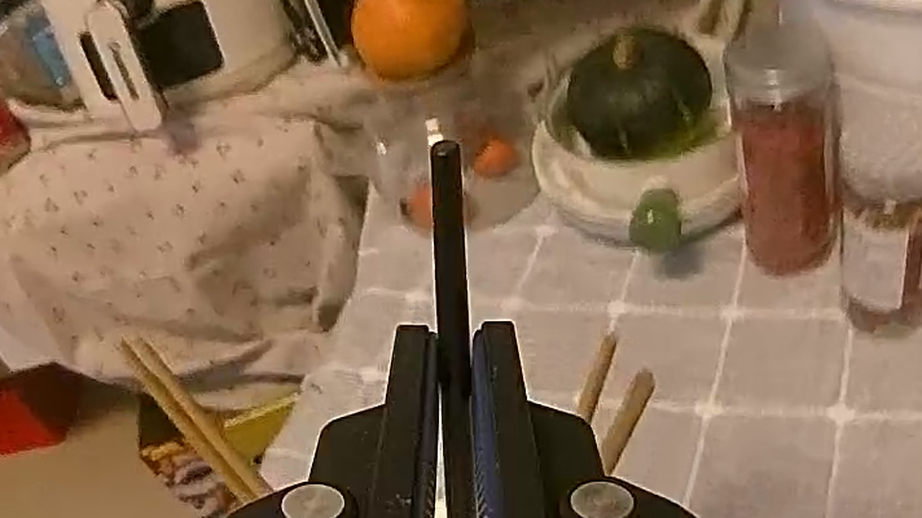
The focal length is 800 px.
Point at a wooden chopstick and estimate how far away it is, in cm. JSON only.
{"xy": [205, 434], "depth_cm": 24.3}
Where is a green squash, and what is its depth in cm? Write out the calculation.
Location: (644, 83)
Edge pixels: (582, 138), (698, 54)
Size in the image = sqrt((698 - 582)**2 + (138 - 54)**2) = 143 px
Physical size ~ 9.6 cm
Distance from the camera = focal length * physical size / size in the image = 800 * 9.6 / 143 = 53.7 cm
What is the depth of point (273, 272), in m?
0.736
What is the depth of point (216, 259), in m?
0.703
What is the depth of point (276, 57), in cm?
72.6
